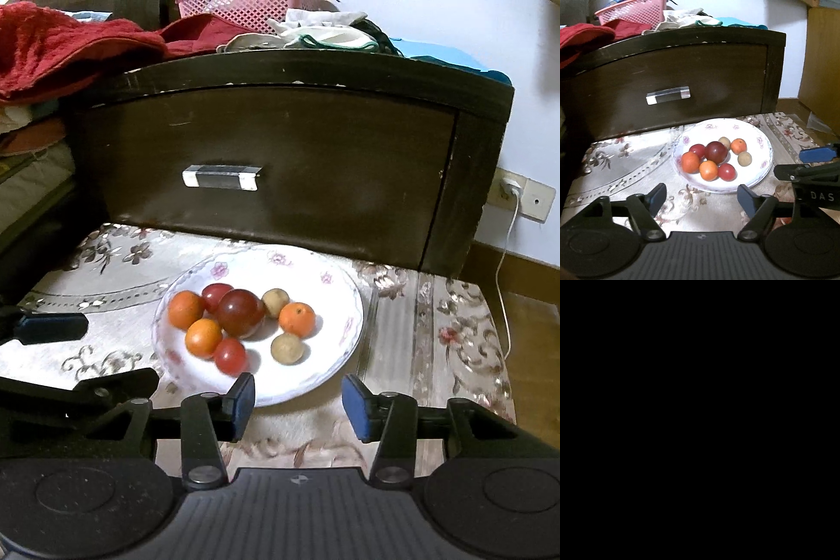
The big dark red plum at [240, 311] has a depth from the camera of 25.5 cm.
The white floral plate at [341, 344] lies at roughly 24.4 cm from the camera.
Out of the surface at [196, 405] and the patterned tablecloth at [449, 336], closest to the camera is the surface at [196, 405].
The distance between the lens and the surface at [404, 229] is 30.8 cm.
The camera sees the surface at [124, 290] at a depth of 34.6 cm.
